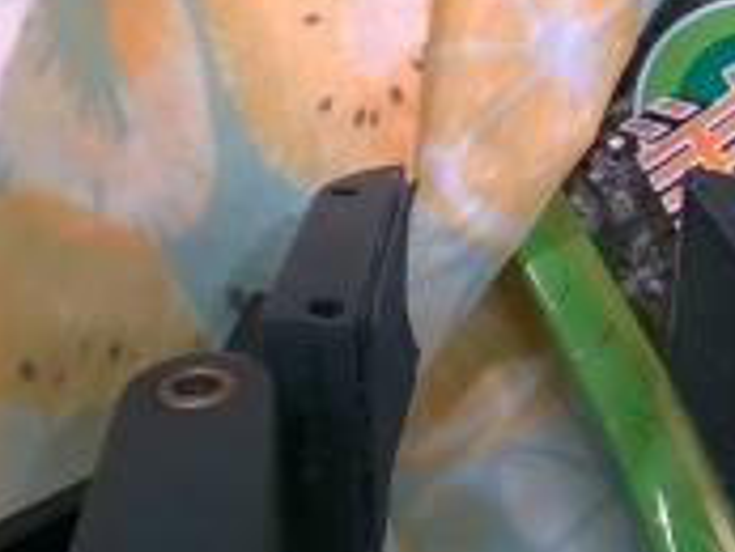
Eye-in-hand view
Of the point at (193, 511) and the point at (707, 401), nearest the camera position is the point at (193, 511).
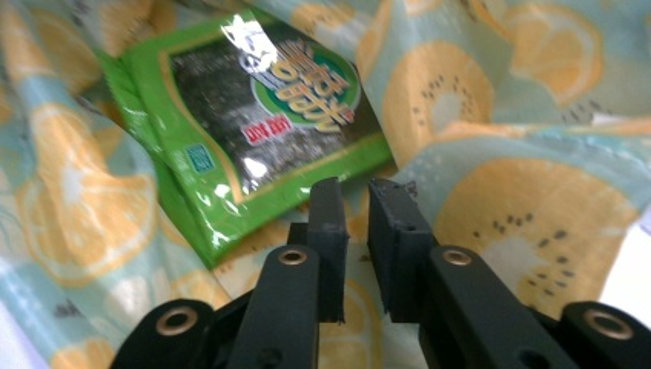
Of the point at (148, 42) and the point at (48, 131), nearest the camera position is the point at (48, 131).
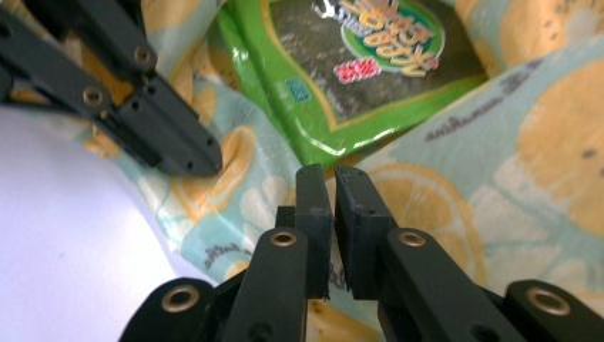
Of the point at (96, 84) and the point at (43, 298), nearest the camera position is the point at (96, 84).
